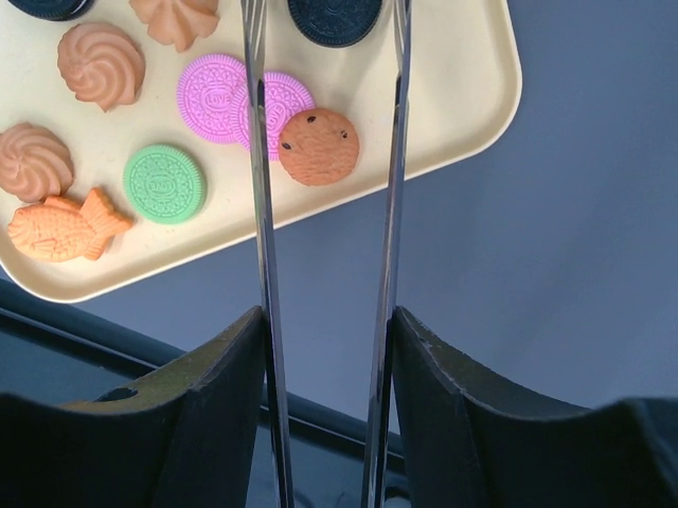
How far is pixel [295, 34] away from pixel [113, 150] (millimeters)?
About 117 millimeters.
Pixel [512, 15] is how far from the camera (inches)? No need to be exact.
About 8 inches.
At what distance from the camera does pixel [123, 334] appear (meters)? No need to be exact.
About 0.28 meters.
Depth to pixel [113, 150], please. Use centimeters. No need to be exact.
About 23 centimeters.
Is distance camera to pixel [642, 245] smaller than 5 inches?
No.
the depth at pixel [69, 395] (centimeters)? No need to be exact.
About 28 centimeters.
